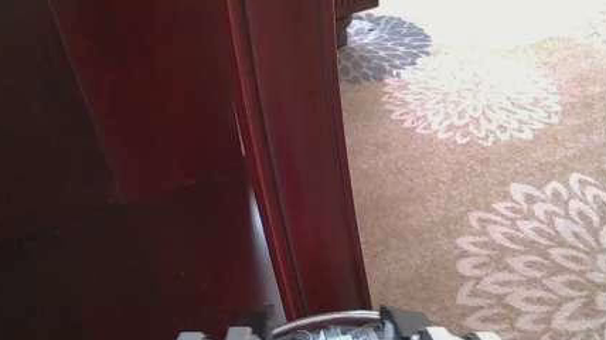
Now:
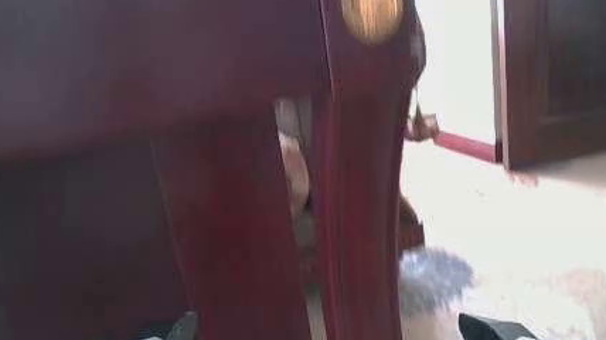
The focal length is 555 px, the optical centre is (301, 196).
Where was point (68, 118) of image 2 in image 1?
out of view
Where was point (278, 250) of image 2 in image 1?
out of view
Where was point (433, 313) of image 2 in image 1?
[382, 81]
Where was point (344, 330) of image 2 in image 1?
[242, 8]
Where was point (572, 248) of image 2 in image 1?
[544, 18]
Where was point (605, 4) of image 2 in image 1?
out of view
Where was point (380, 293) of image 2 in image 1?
out of view
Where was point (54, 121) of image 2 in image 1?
out of view
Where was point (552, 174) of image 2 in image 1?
out of view
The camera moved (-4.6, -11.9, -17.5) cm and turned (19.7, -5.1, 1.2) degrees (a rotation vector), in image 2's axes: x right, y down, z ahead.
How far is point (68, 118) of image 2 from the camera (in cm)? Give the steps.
Match in image 1: out of view, so can't triangulate
Depth: about 31.0 cm
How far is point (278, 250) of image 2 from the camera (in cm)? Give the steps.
Match in image 1: out of view, so can't triangulate
Depth: about 87.6 cm
